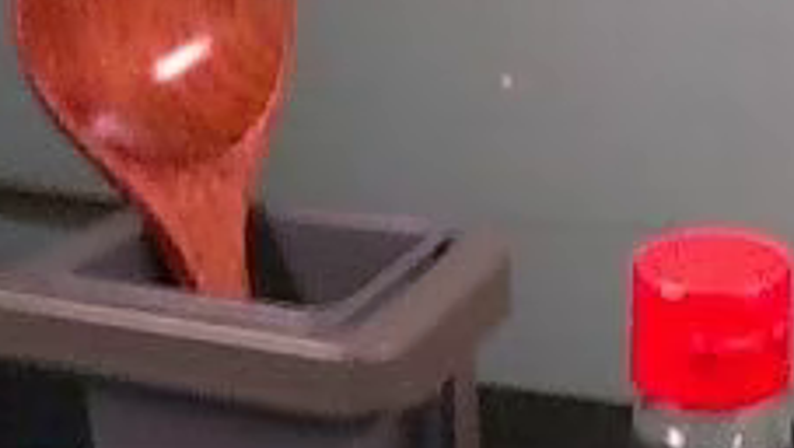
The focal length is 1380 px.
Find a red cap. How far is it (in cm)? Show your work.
Position in the image: (711, 292)
Opposite edges: (708, 411), (716, 229)
Size in the image = sqrt((716 - 708)^2 + (411 - 229)^2) = 182 px
Actual size ≈ 3.3 cm
Depth = focal length * actual size / size in the image = 1380 * 3.3 / 182 = 25.0 cm
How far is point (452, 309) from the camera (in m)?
0.251
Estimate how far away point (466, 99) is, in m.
0.860
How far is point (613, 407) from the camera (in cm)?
53.9
